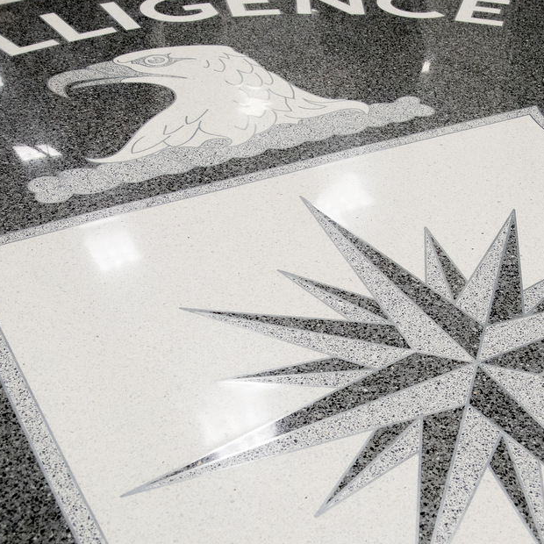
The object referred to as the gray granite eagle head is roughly 1.01 m long.
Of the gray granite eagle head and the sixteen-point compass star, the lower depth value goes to the sixteen-point compass star.
